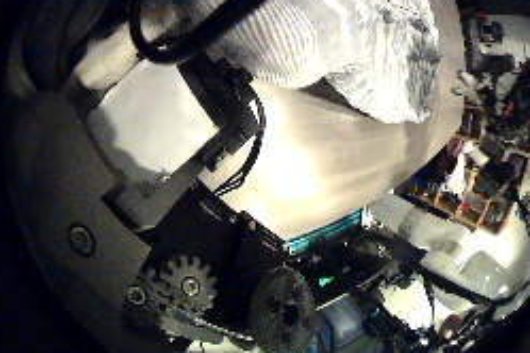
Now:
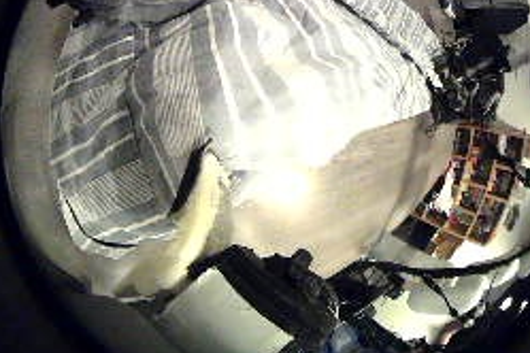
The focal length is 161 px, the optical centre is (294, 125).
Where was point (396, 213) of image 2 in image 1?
[397, 157]
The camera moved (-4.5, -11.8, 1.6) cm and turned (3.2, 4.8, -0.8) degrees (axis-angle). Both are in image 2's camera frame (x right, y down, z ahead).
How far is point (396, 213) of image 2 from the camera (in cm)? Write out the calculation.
In image 1: (397, 157)
Lens distortion: too large to triangulate
Depth by eye ~ 31.1 cm
